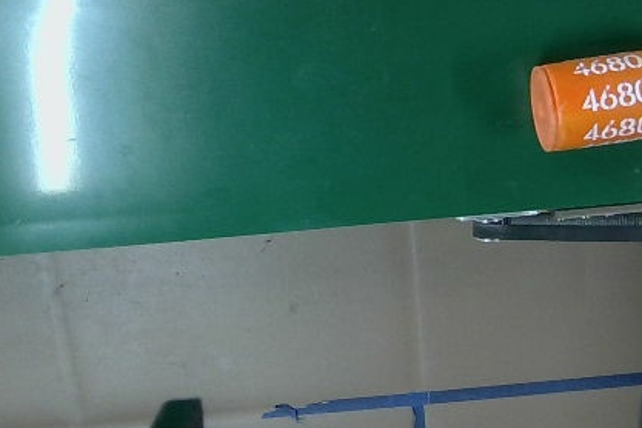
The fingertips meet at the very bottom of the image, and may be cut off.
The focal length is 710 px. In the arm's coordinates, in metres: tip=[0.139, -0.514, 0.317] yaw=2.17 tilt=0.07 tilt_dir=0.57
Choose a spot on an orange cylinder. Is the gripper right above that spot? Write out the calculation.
Orange cylinder: pixel (627, 96)
Where the gripper would land: (388, 187)
Gap right in the picture ~ 0.120 m
Gap up in the picture ~ 0.052 m
Picture right, in the arm's axes = (cos(yaw), sin(yaw)) = (cos(2.17), sin(2.17)) = (-0.564, 0.826)
Picture up, in the arm's axes = (-sin(yaw), cos(yaw)) = (-0.826, -0.564)
Move = gap right * picture right + gap up * picture up = 0.120 * (-0.564, 0.826) + 0.052 * (-0.826, -0.564) = (-0.111, 0.070) m
Goal = tip + move = (0.139, -0.514) + (-0.111, 0.070) = (0.028, -0.444) m
Distance to move = sqrt((-0.111)**2 + 0.070**2) = 0.131 m
Lined up (within 0.02 m)? 0.131 >= 0.02, so no
